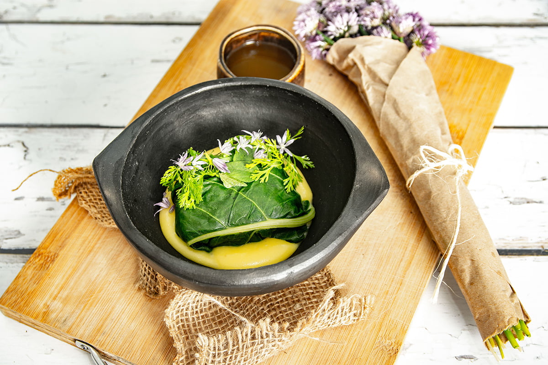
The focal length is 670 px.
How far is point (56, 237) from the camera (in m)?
0.48
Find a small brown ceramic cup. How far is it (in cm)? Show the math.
Pixel: (255, 42)
Opposite edges: (219, 51), (303, 57)
Size in pixels = √((303 - 219)² + (57 - 51)²) = 84 px
Real size ≈ 6.8 cm
Distance = focal length × real size / size in pixels = 670 × 6.8 / 84 = 54.2 cm
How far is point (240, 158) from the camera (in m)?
0.44
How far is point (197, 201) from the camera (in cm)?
43.1
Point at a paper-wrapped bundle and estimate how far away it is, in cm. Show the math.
Pixel: (431, 172)
Opposite edges: (365, 36), (506, 340)
Size in pixels = √((506 - 365)² + (340 - 36)²) = 335 px
Real size ≈ 24.8 cm
Distance = focal length × real size / size in pixels = 670 × 24.8 / 335 = 49.6 cm
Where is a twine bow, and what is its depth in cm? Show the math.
Pixel: (434, 167)
Opposite edges: (436, 301), (443, 151)
Size in pixels = √((443 - 436)² + (301 - 151)²) = 150 px
Real size ≈ 10.8 cm
Distance = focal length × real size / size in pixels = 670 × 10.8 / 150 = 48.2 cm
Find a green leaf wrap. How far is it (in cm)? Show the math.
Pixel: (243, 214)
Opposite edges: (175, 222), (312, 206)
Size in pixels = √((312 - 175)² + (222 - 206)²) = 138 px
Real size ≈ 8.9 cm
Distance = focal length × real size / size in pixels = 670 × 8.9 / 138 = 43.2 cm
